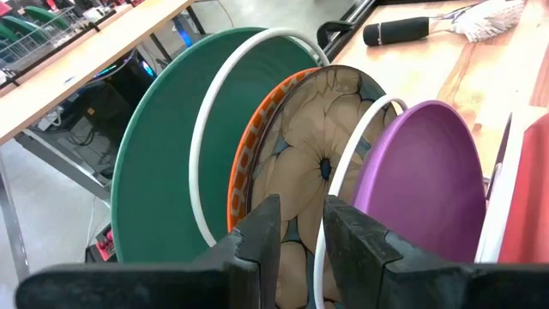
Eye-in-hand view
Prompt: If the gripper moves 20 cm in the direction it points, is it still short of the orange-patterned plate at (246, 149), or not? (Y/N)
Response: N

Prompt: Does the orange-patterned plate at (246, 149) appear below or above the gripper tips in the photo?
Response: above

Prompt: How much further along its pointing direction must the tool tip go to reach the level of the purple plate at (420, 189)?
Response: 9.7 cm

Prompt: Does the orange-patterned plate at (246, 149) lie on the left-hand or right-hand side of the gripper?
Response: left

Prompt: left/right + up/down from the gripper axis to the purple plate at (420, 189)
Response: right: 10.1 cm, then down: 4.1 cm

